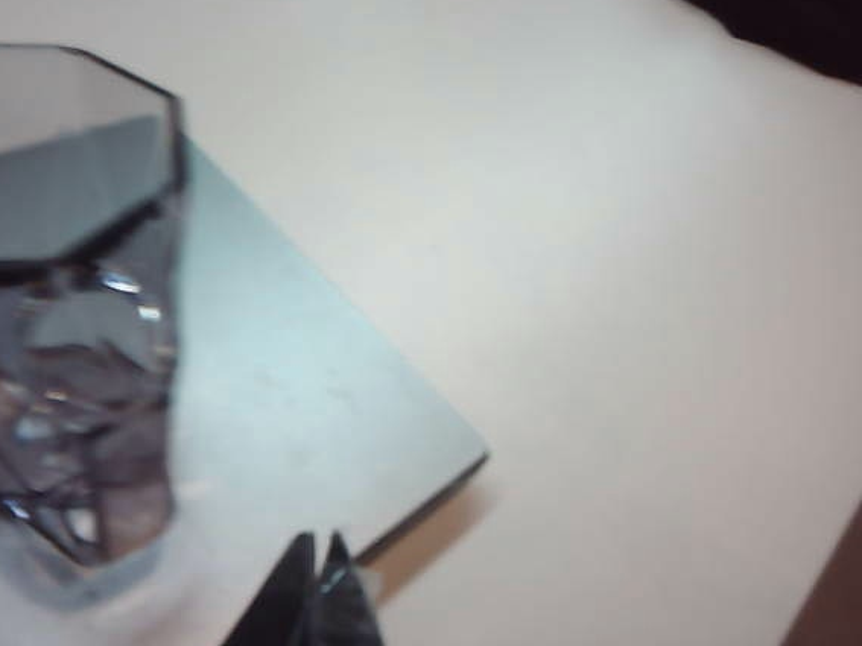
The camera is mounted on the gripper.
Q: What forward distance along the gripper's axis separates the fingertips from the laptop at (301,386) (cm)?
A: 12.6 cm.
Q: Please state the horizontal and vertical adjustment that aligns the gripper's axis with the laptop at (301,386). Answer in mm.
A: 22 mm to the left; 68 mm down.
